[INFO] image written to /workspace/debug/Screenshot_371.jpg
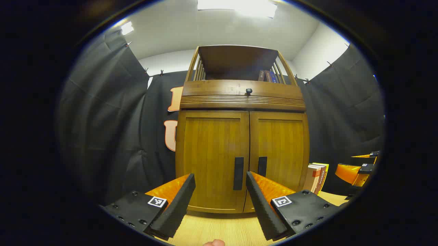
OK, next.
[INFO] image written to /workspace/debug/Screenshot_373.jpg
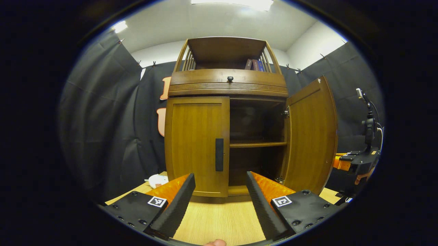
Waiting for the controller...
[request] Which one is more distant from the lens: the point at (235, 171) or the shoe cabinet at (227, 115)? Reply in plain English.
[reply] That would be the point at (235, 171).
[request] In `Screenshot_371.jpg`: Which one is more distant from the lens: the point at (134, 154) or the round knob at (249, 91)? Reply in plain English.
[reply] The point at (134, 154) sits farther back.
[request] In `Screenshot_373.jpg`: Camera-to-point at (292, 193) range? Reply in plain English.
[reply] 6.4 cm or so.
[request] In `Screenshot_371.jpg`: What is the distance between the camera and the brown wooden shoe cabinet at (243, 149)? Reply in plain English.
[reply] Roughly 38.1 cm.
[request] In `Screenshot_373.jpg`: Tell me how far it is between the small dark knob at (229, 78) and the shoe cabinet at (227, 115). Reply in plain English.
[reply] Close to 18.3 cm.
